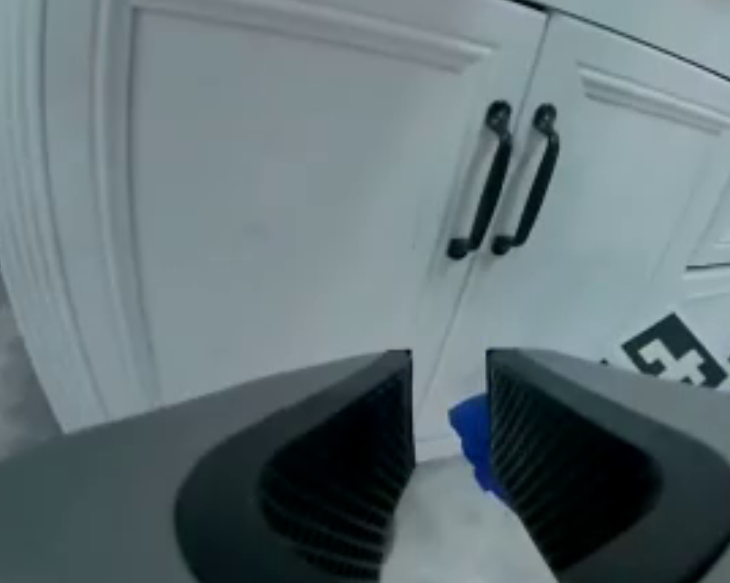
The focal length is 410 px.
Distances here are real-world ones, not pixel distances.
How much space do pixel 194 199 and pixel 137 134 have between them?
0.167 ft

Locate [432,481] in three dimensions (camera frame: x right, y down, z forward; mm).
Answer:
(91, 290, 628)

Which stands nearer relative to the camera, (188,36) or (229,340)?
(188,36)

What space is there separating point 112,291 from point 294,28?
0.212 m

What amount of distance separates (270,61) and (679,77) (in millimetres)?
317

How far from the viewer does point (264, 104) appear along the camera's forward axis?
0.705 ft

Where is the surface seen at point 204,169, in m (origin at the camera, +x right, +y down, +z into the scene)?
(-0.097, -0.067, 0.236)

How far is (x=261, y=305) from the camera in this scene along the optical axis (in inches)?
12.19

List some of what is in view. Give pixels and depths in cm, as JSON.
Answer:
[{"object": "white cabinet doors", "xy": [302, 193], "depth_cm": 25.7}]

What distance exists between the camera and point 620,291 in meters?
0.391

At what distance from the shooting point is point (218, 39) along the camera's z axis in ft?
0.615

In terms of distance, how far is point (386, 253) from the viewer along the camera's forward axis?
29.8 centimetres

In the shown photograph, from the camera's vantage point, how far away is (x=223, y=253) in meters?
0.276

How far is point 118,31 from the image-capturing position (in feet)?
0.575

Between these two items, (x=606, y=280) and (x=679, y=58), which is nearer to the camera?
(x=679, y=58)

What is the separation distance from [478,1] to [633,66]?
0.465ft

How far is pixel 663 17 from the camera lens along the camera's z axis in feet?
0.658

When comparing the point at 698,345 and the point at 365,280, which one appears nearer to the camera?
the point at 698,345
